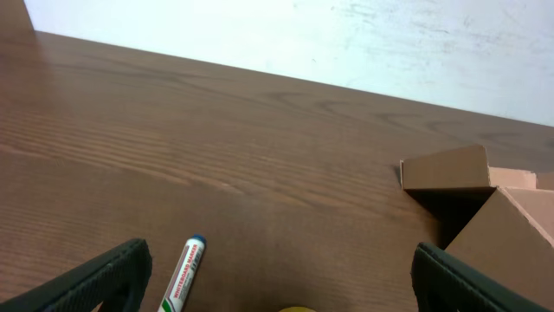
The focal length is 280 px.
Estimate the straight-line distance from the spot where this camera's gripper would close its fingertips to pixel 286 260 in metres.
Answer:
0.17

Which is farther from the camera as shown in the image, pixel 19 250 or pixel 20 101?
pixel 20 101

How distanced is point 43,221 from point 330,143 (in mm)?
341

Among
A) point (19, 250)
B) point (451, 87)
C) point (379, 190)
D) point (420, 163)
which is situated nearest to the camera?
point (19, 250)

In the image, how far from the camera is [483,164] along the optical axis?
239mm

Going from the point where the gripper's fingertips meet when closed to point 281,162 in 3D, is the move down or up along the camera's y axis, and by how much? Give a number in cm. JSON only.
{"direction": "up", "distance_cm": 2.6}

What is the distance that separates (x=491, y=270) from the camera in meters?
0.22

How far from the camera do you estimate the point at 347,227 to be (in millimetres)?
299

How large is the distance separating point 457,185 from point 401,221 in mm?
74

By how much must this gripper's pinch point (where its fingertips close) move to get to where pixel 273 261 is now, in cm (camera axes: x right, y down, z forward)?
(-0.4, 6.2, 16.0)

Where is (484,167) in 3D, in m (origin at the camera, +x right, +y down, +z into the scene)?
(0.175, 0.010, 0.238)

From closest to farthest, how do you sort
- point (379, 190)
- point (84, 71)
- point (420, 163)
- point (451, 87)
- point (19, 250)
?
point (19, 250)
point (420, 163)
point (379, 190)
point (84, 71)
point (451, 87)

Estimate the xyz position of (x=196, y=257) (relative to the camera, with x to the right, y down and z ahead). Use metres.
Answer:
(-0.069, 0.084, 0.233)

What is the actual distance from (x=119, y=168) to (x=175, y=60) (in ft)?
1.08

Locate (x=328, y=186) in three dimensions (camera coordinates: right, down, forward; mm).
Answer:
(59, 37, 343)

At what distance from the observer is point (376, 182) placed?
0.36 meters

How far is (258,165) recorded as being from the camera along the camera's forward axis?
1.163 feet

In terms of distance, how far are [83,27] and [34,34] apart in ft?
0.33

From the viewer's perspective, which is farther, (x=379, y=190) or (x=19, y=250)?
(x=379, y=190)

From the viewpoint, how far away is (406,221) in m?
0.32

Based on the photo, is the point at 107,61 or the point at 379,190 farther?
the point at 107,61

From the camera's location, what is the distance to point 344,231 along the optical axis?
293 mm

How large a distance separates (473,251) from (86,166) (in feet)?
1.30

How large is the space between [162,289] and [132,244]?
158 millimetres

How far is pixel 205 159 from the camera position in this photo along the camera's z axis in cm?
35.1

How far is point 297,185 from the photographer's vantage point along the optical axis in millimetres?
338

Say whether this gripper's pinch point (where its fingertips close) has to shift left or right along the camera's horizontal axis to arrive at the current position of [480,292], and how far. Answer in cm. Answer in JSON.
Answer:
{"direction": "right", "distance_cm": 4.8}
